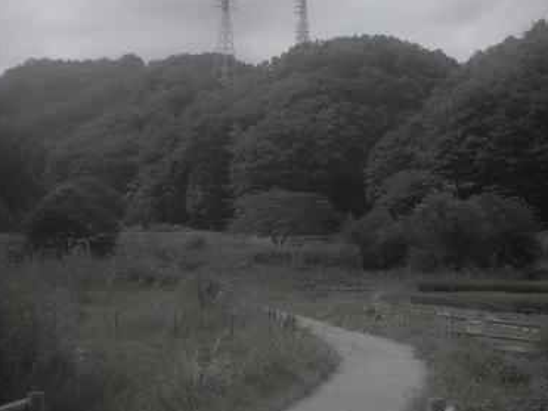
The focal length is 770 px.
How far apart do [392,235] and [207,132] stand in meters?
30.3

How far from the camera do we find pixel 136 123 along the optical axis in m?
67.0

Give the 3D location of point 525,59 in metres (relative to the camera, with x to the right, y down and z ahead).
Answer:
(19.26, -11.15, 59.04)

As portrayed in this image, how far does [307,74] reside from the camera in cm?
7098

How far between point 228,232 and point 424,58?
27.5 meters

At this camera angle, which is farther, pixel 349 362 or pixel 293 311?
pixel 293 311

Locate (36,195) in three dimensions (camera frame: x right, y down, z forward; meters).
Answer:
(-11.61, -0.44, 38.39)

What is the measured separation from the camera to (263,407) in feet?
35.6

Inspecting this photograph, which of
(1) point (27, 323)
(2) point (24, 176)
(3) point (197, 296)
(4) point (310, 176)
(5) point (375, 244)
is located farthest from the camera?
(4) point (310, 176)

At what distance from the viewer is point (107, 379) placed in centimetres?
1066

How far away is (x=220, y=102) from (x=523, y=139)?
2933cm

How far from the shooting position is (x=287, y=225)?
50.6 metres

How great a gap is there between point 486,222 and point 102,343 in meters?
26.1

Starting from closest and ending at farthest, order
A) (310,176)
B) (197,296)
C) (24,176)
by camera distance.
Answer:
1. (197,296)
2. (24,176)
3. (310,176)

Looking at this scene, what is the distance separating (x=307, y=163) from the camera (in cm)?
6440

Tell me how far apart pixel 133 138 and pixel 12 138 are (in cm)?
2281

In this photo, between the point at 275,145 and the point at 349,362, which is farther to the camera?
the point at 275,145

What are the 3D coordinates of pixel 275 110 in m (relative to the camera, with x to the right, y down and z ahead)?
(0.16, -8.31, 68.19)

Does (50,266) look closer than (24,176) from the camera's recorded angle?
Yes

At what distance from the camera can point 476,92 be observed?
187ft

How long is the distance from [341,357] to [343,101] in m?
53.3

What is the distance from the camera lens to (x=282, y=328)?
17390 millimetres

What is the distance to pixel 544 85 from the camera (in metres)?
55.9
